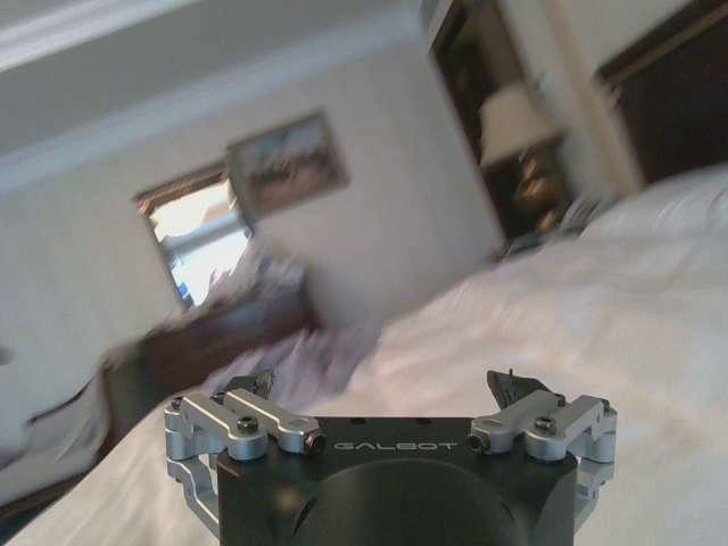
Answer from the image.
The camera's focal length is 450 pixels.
Operator: Find the distance between the spot at pixel 157,123 and the camera.
Robot: 11.1 ft
Operator: what is distance of the spot at pixel 381,207 to the camera
Robot: 11.6 ft
Operator: Tell me how far it is between the spot at pixel 157,291 and the spot at pixel 157,123.
Robot: 4.2 ft
Operator: I'd like the distance from the camera to the spot at pixel 122,272.
Robot: 11.1 ft
